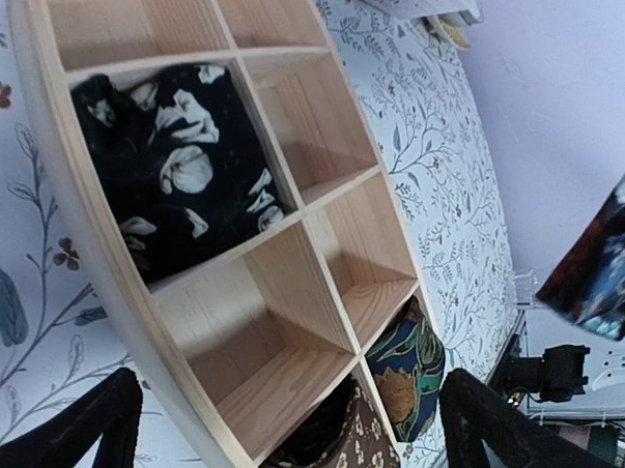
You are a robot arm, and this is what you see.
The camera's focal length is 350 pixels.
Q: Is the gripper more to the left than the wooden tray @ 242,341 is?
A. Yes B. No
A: B
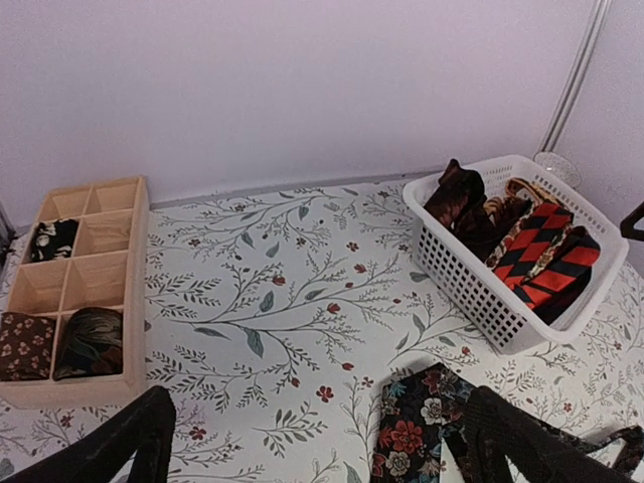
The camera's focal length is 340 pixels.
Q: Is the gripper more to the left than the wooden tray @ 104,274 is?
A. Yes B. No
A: B
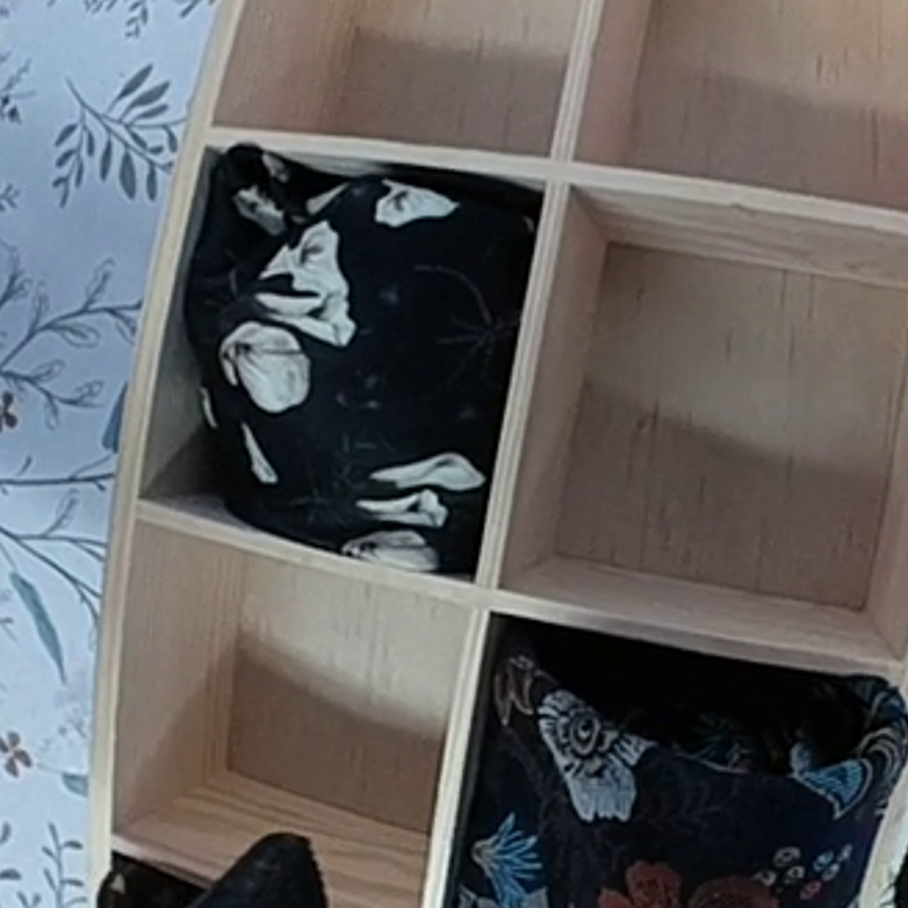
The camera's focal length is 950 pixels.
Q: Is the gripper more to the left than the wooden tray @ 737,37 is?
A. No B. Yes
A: B
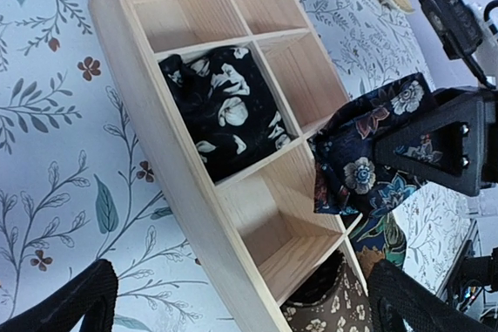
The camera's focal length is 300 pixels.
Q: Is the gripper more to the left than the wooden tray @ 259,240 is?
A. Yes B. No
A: A
